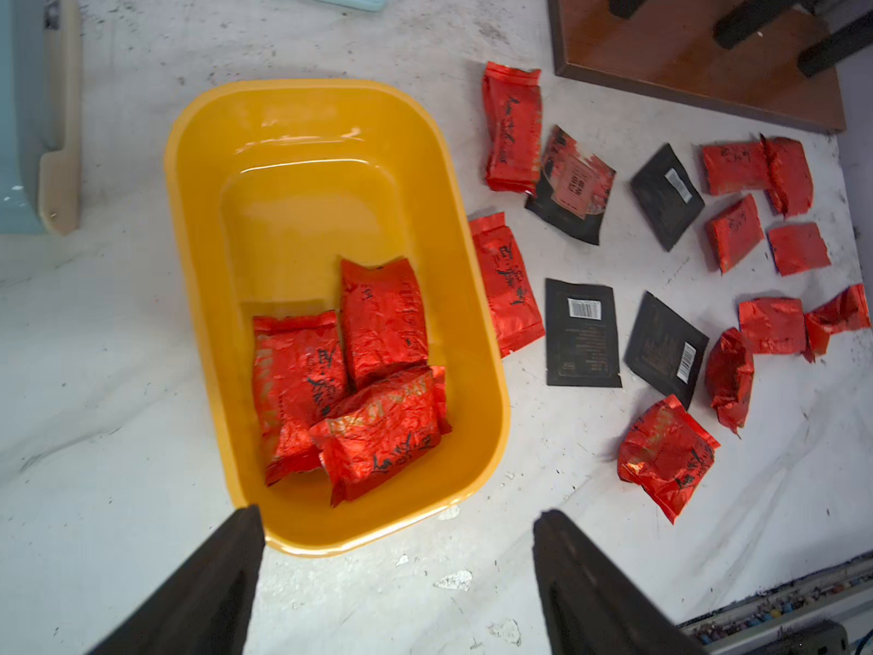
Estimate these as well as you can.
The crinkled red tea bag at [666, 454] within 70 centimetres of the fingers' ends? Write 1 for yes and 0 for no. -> 1
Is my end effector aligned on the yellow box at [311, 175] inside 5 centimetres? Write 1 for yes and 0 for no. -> 0
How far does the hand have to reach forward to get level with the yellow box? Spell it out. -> twenty-three centimetres
